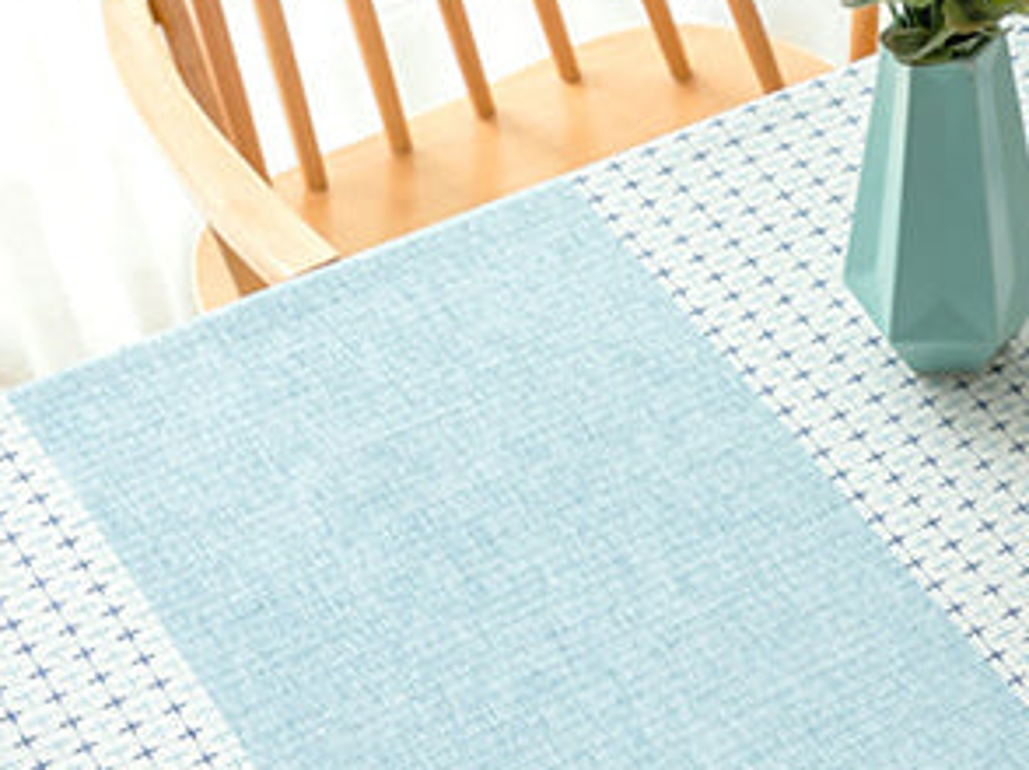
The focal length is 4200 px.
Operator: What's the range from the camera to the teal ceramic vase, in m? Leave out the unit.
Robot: 1.88
